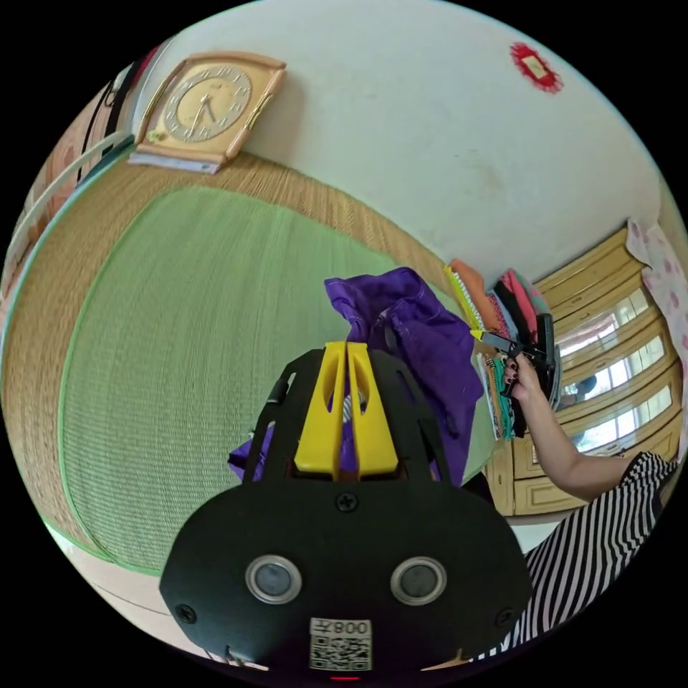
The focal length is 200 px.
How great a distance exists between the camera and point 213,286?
0.266 meters

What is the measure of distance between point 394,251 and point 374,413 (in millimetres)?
684

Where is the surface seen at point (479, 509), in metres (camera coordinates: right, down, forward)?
(0.040, 0.048, 0.041)

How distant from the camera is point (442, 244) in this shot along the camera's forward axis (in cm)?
85.2

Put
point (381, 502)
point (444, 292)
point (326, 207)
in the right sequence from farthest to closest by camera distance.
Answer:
point (444, 292)
point (326, 207)
point (381, 502)

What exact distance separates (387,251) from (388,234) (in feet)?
0.393

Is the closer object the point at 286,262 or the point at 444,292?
the point at 286,262

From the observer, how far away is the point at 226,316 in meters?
0.268

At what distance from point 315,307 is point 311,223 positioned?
0.246 m

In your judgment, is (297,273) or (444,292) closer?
(297,273)

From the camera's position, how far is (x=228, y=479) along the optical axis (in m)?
0.201

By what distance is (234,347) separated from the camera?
26.4cm

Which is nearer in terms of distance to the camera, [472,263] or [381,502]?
[381,502]

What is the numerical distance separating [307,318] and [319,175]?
22.29 inches

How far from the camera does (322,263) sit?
0.415m

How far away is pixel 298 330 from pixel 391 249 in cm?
48.8

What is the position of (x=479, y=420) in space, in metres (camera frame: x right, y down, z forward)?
(0.467, 0.243, 0.601)

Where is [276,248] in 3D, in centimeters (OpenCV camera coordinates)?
(-14.3, -20.6, 35.7)

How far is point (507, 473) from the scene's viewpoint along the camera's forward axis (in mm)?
1096

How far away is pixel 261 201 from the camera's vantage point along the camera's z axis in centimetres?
37.3

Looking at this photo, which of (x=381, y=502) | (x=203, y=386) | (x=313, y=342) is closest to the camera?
(x=381, y=502)

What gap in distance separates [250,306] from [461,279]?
978 mm

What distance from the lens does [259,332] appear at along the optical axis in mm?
293
